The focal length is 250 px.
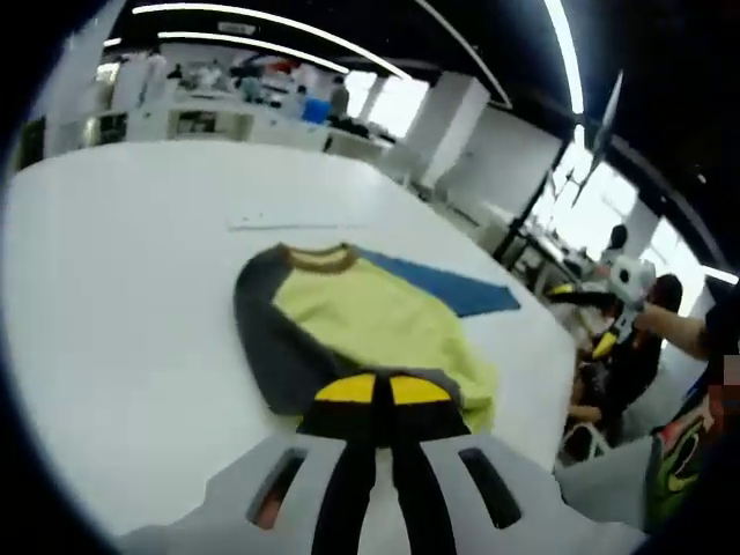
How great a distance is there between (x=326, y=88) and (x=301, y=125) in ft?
13.56

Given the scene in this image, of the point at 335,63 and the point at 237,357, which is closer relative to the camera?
the point at 237,357

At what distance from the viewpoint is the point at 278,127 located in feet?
5.93

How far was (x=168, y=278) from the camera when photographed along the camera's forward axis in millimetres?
211

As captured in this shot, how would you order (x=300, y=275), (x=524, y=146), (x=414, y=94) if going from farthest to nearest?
1. (x=414, y=94)
2. (x=524, y=146)
3. (x=300, y=275)

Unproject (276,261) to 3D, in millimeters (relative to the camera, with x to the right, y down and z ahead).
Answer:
(-137, -14, 309)

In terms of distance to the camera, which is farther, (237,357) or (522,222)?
(522,222)

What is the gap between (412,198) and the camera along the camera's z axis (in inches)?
36.97

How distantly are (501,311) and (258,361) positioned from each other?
48.7 cm

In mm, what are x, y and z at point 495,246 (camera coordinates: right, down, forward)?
(1058, -231, 2062)

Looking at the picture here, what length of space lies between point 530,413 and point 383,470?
25.5 centimetres

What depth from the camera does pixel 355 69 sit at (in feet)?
16.33

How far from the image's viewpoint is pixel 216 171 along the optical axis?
18.29 inches

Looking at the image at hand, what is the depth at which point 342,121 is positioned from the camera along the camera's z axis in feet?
7.82

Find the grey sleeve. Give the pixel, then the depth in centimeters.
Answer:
[273,347], 19.9 centimeters

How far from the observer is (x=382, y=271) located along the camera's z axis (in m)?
0.41

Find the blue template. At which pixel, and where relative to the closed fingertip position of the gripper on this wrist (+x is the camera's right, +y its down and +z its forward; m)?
(452, 289), offset (0.147, -0.016, 0.345)

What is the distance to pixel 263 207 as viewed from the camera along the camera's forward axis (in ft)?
1.38

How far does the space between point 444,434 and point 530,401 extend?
355 mm
